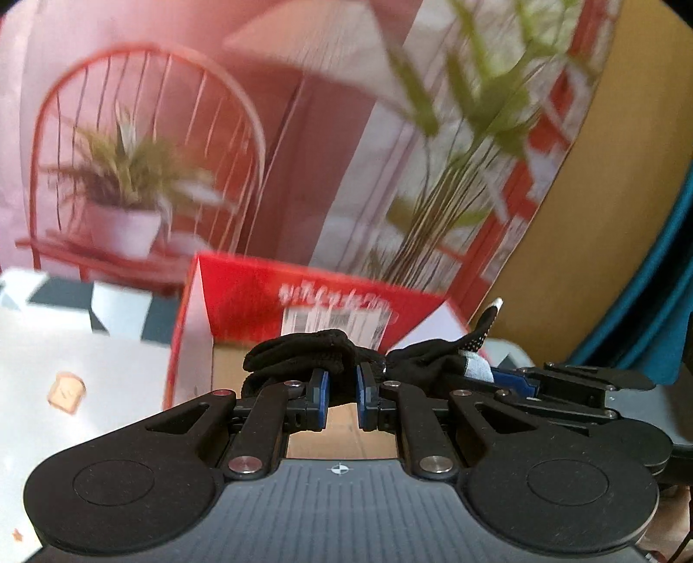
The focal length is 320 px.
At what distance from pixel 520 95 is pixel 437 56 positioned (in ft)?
0.552

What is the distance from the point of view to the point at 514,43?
341 millimetres

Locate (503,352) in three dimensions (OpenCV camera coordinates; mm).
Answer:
(343, 124, 608)

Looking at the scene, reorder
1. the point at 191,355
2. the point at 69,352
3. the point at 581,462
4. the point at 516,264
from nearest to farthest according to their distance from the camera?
the point at 581,462 < the point at 191,355 < the point at 69,352 < the point at 516,264

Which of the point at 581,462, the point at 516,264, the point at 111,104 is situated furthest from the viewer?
the point at 516,264

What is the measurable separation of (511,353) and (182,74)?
2.525ft

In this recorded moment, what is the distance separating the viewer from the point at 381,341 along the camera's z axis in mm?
415

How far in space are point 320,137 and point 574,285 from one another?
2.026 ft

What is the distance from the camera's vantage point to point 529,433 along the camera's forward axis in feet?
0.207

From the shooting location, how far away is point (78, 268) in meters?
0.439

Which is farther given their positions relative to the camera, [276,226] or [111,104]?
[276,226]

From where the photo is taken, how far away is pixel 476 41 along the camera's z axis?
13.42 inches

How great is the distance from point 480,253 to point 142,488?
0.641m

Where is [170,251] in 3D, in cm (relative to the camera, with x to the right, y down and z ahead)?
(-27.7, -6.8, 47.3)

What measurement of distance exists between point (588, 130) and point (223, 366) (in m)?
0.756

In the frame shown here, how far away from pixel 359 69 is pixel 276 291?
31.5cm

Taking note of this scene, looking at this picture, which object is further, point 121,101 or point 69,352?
point 121,101

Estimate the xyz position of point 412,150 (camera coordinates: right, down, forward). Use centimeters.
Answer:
(11.0, -21.8, 44.8)

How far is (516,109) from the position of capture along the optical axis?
0.417m

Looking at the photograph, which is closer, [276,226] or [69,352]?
[69,352]

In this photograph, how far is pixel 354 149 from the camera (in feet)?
1.428

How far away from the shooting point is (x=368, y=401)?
0.331 feet

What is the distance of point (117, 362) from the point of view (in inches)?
11.37
